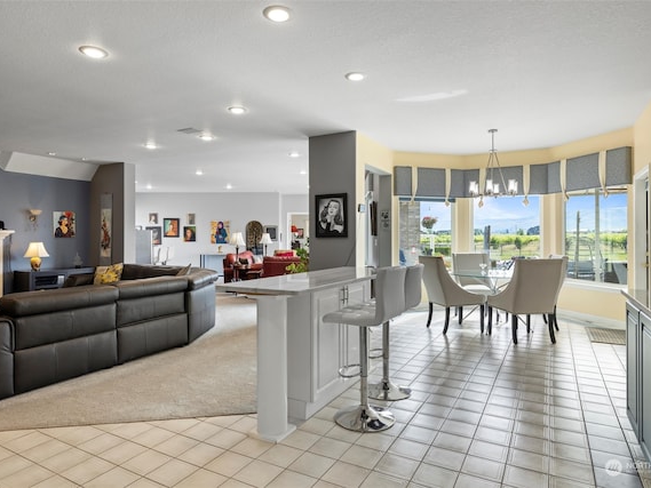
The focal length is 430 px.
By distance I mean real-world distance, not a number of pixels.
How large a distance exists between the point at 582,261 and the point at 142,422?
255 inches

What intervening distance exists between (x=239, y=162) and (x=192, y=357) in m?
4.61

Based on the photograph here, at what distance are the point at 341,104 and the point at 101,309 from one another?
3068 millimetres

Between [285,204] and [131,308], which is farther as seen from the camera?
[285,204]

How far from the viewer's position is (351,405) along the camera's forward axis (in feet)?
10.3

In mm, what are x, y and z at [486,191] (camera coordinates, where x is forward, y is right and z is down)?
(5638, 2128, -695)

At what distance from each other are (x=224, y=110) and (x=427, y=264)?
10.3 ft

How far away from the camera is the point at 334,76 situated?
368cm

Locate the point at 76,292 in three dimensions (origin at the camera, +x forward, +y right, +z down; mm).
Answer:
(3712, -2175, 418)

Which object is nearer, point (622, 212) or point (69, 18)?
point (69, 18)

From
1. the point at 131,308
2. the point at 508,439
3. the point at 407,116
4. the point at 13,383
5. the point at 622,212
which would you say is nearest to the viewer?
the point at 508,439

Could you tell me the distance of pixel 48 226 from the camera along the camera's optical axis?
7936mm

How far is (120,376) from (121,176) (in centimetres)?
534

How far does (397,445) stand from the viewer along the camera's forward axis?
2.55m

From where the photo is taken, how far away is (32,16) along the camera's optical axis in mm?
2686

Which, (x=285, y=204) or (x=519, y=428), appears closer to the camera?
(x=519, y=428)

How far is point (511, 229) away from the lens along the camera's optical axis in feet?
24.4

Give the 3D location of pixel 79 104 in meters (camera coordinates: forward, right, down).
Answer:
(4.46, -2.58, -1.46)

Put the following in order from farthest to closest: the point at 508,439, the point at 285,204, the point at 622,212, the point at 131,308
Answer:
the point at 285,204 > the point at 622,212 > the point at 131,308 > the point at 508,439

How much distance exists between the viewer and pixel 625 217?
19.7ft

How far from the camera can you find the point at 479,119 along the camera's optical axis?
200 inches

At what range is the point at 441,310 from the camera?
7266 millimetres

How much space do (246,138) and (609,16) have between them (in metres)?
4.42
